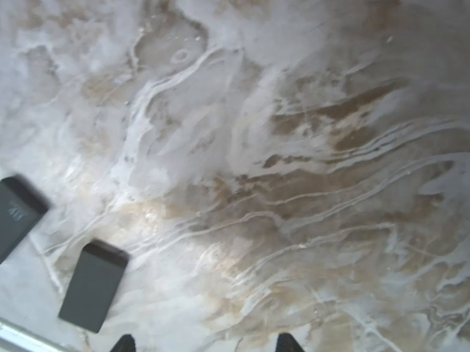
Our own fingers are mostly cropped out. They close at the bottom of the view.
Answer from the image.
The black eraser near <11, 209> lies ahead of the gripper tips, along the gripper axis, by 5.6 centimeters.
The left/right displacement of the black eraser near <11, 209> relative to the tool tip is 10.2 centimeters left.
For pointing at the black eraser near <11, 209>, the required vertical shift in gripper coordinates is up.
